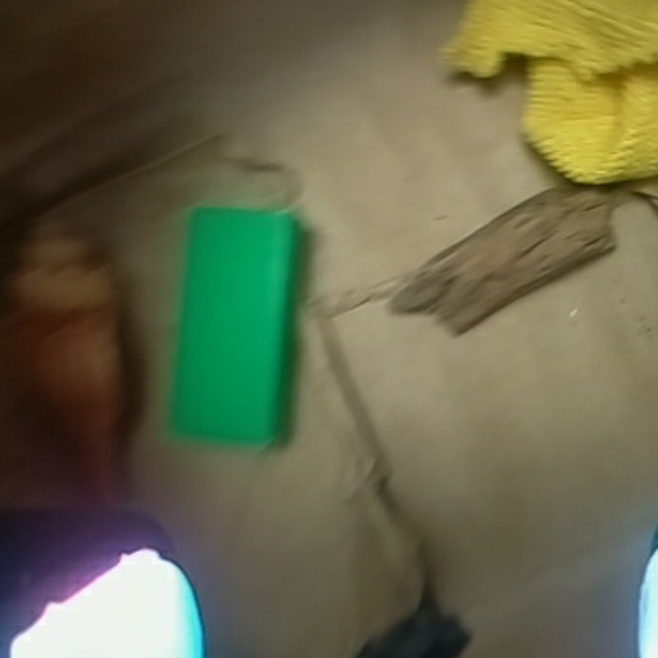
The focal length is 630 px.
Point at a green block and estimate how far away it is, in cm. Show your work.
Pixel: (242, 253)
Edges: (227, 442), (242, 210)
Span in pixels = sqrt((242 - 227)**2 + (442 - 210)**2) = 232 px
Physical span ~ 6.0 cm
Distance = focal length * physical span / span in pixels = 630 * 6.0 / 232 = 16.3 cm
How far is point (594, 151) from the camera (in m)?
0.163
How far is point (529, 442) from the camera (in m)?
0.177
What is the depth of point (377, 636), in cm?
17.3
